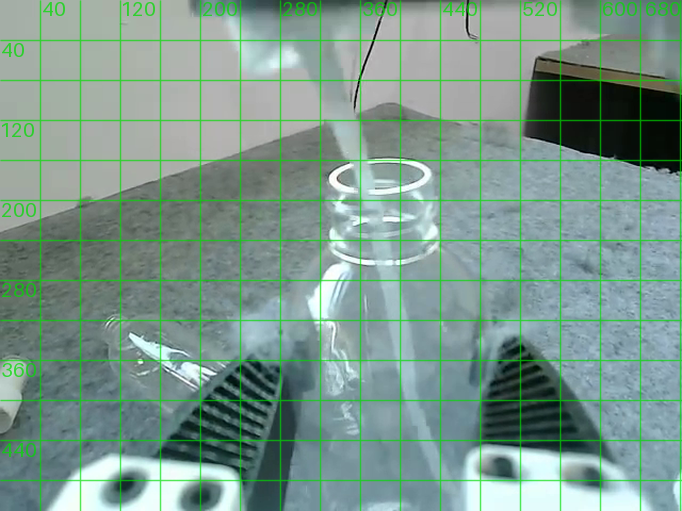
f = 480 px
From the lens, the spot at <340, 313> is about 11.3 centimeters away.
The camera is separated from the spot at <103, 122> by 44.1 centimeters.
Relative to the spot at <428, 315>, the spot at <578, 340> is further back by 19.7 centimeters.
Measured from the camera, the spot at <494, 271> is 37.4 centimeters away.
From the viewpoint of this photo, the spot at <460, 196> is 48.3 centimeters away.
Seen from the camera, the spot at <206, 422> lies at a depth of 9.4 centimeters.
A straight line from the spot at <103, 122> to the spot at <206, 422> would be 42.4 centimeters long.
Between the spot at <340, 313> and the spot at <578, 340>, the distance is 25.1 centimeters.
